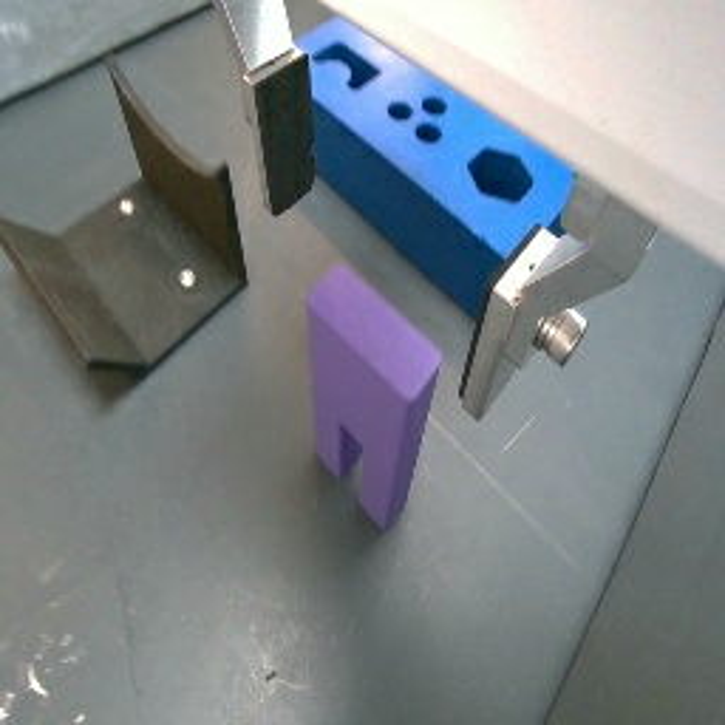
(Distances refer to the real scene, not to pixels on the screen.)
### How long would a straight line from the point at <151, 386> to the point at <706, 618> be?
29.1 centimeters

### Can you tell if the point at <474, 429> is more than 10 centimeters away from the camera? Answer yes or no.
yes

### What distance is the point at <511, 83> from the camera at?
7.4 centimeters

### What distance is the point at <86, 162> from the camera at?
35.6 centimeters

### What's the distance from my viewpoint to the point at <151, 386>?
26.7 centimeters

